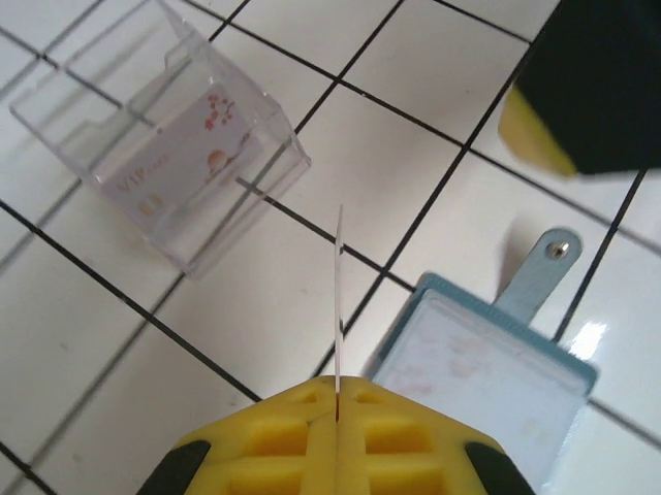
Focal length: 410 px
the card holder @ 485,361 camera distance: 216 mm
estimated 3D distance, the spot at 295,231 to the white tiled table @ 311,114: 85 mm
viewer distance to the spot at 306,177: 263 mm
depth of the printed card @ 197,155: 232 mm
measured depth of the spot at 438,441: 63 mm
